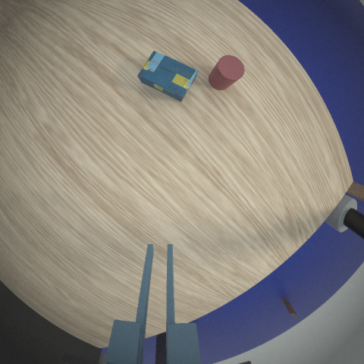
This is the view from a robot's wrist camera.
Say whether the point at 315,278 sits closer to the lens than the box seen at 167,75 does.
Nope
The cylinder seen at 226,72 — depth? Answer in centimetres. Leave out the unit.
15.4
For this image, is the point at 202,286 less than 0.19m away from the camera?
Nope
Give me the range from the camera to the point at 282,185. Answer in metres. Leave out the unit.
0.251
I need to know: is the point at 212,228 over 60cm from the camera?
Nope
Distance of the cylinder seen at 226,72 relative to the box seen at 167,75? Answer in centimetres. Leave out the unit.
6.6
